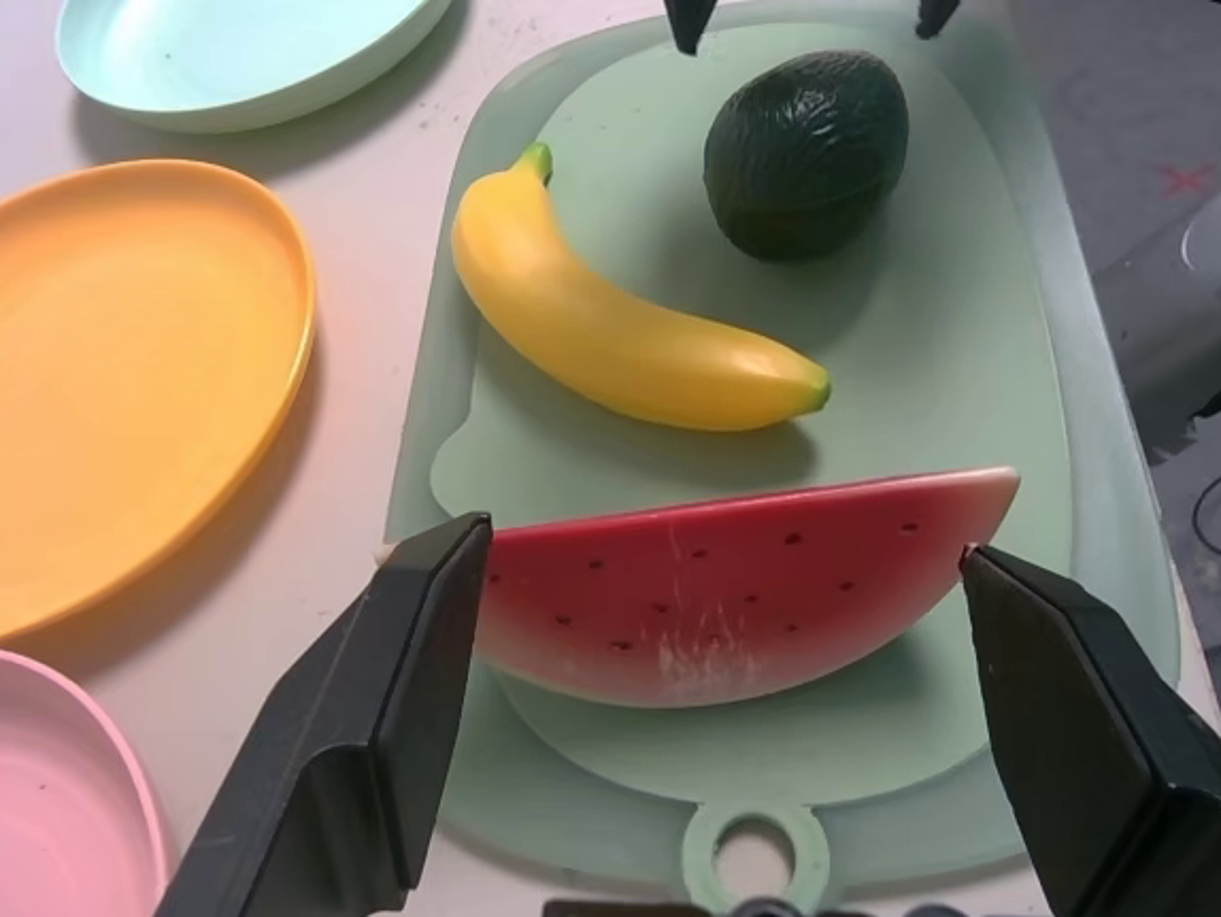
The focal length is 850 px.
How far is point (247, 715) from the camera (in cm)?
21.8
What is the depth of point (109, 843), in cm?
20.3
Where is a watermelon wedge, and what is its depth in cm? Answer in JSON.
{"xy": [722, 601], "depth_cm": 16.3}
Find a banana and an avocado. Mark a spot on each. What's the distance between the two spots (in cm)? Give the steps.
Banana: pixel (654, 362), depth ≈ 21.9 cm
Avocado: pixel (807, 147), depth ≈ 22.4 cm
Difference in the image plane ≈ 7.1 cm
Depth difference = 22.4 - 21.9 = 0.5 cm
Straight-line distance = √(difference in the image plane² + depth difference²) = √(7.1² + 0.5²) = 7.1 cm
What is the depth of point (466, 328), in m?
0.27
